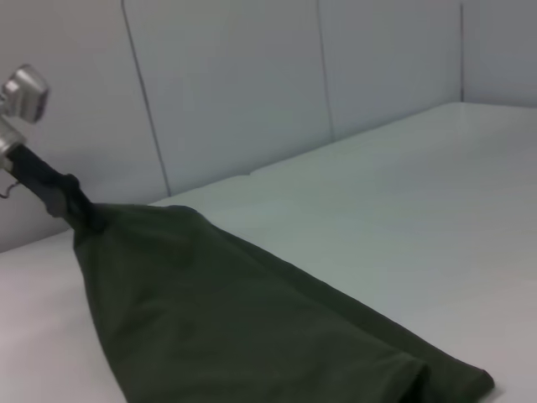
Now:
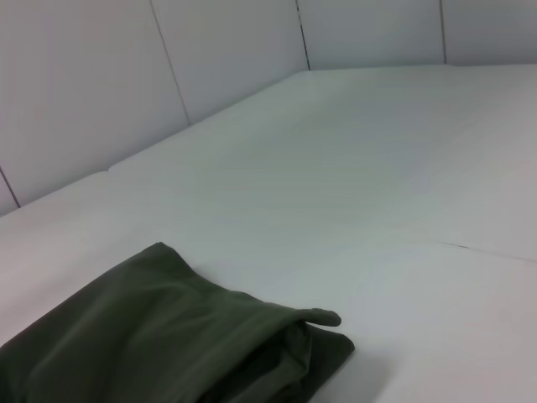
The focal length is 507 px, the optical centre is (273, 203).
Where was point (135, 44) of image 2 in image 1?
[296, 59]
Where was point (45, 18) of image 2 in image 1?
[222, 26]
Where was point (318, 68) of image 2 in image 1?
[472, 101]
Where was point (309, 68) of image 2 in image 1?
[462, 99]
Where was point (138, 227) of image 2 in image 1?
[278, 233]
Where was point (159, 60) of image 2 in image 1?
[314, 75]
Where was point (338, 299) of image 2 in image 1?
[488, 351]
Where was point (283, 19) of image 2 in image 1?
[443, 47]
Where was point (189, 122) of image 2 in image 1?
[331, 138]
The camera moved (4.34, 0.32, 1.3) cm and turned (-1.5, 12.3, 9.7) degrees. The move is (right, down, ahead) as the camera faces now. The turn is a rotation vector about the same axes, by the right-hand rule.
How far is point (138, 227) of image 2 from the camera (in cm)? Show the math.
In image 1: (278, 233)
Lens distortion: small
With the camera's turn undone = (278, 233) rotated by (1.5, -12.3, -9.7) degrees = (172, 228)
Parallax in x = 172 − 138 = 34 px
Pixels from centre = 172 − 273 = -101 px
Depth = (focal length × move right − pixels from centre × move ahead) ÷ parallax = (507 × 4.34 − (-101) × 1.3) ÷ 34 = (2200.38 − (-131.3)) ÷ 34 = 2331.68 ÷ 34 = 68.6 cm
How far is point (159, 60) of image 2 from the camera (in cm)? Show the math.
In image 1: (314, 75)
Lens distortion: small
With the camera's turn undone = (314, 75) rotated by (1.5, -12.3, -9.7) degrees = (181, 64)
Parallax in x = 181 − 159 = 22 px
Pixels from centre = 181 − 273 = -92 px
Depth = (focal length × move right − pixels from centre × move ahead) ÷ parallax = (507 × 4.34 − (-92) × 1.3) ÷ 22 = (2200.38 − (-119.6)) ÷ 22 = 2319.98 ÷ 22 = 105.5 cm
